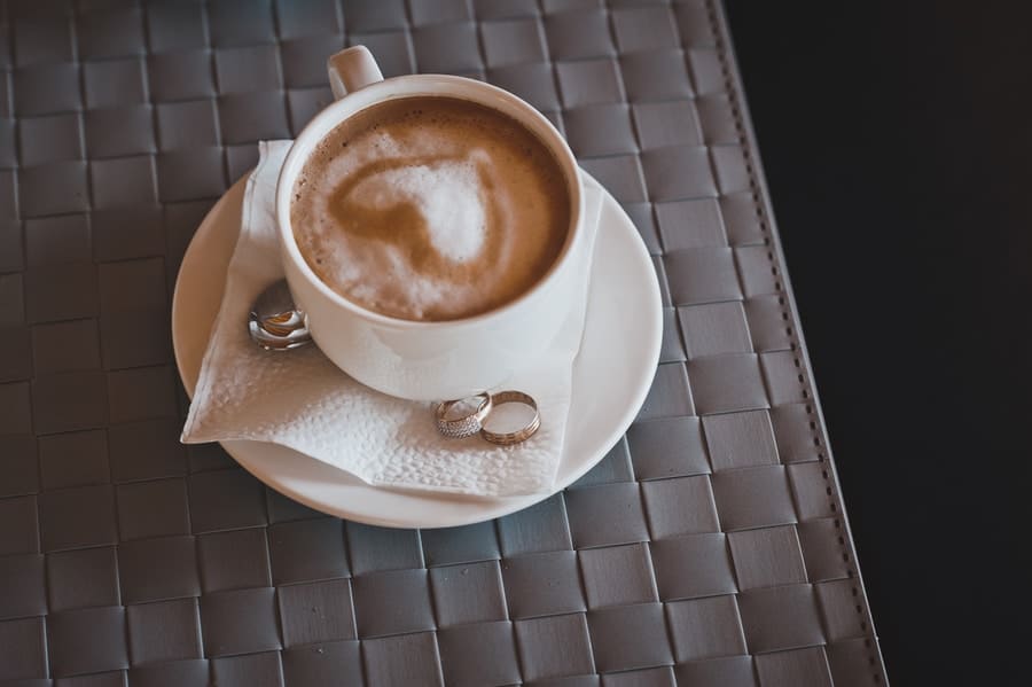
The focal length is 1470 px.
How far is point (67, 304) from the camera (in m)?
0.512
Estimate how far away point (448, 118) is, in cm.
46.5
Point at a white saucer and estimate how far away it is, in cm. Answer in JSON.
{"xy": [592, 398], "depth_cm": 47.6}
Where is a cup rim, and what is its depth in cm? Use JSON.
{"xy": [417, 91], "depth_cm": 46.1}
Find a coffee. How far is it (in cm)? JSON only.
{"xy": [430, 209], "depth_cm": 44.1}
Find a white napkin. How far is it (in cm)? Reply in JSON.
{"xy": [351, 406], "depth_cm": 46.1}
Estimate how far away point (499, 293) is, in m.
0.439
